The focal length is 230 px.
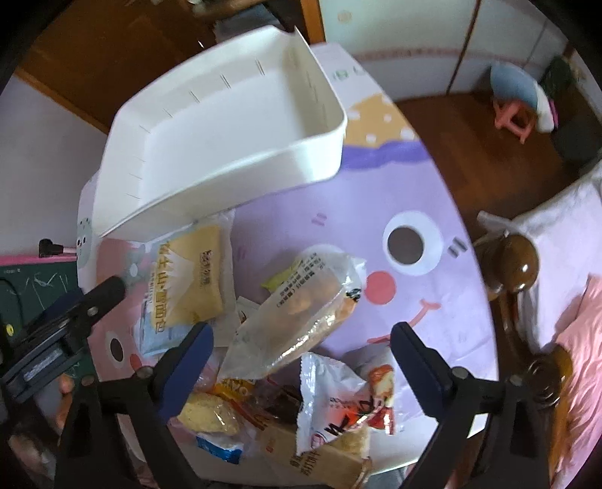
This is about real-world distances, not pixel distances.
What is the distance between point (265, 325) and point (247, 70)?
36.6cm

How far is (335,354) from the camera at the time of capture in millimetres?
220

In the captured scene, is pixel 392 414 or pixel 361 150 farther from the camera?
pixel 361 150

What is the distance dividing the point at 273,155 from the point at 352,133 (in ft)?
0.441

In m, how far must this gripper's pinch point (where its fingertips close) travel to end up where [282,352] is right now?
0.023

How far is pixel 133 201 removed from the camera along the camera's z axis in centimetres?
27.4

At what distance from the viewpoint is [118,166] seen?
0.245 metres

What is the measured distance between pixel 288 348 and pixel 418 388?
0.257 feet

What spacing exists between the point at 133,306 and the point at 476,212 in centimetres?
121.8

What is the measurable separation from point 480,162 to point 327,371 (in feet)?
4.135

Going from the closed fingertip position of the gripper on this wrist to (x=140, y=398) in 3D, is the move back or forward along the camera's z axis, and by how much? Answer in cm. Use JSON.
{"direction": "back", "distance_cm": 7.7}

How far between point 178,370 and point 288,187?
0.210 m

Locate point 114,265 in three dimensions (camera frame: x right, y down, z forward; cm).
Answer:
(-31.6, 1.1, 29.5)

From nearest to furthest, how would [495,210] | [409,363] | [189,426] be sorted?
[409,363] → [189,426] → [495,210]

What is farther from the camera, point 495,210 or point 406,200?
point 495,210

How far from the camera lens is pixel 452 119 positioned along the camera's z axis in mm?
880

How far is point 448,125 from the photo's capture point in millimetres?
881

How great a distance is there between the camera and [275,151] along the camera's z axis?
0.531 feet

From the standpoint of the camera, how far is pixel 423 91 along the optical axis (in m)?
0.864

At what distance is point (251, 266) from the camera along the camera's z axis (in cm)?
24.7

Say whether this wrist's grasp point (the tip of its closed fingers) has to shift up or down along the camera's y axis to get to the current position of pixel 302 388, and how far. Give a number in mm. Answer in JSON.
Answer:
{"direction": "down", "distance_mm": 65}

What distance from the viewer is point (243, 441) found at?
21.6 cm

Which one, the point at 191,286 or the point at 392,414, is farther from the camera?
the point at 191,286

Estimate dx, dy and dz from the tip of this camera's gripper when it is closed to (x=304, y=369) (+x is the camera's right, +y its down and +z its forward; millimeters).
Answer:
(1, 49, 35)

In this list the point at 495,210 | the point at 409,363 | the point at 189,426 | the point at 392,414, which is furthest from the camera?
the point at 495,210

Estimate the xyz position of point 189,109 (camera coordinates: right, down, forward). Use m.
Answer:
(-0.194, -0.258, 0.300)

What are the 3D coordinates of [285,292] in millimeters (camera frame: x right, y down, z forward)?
(-10, 21, 144)
